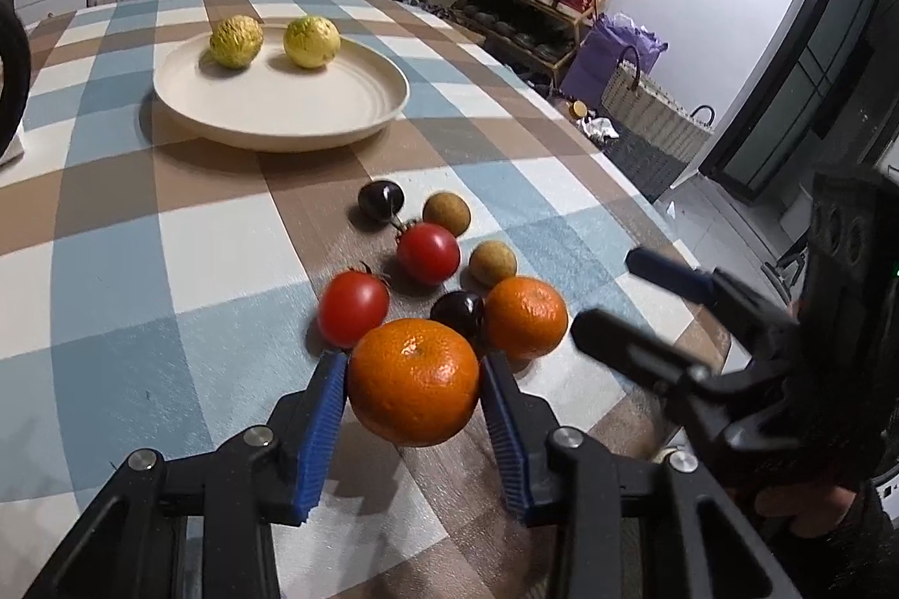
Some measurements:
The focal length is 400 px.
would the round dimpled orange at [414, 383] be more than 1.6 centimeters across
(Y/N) Y
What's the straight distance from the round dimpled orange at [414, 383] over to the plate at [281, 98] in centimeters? 25.2 centimeters
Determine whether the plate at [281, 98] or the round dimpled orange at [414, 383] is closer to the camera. the round dimpled orange
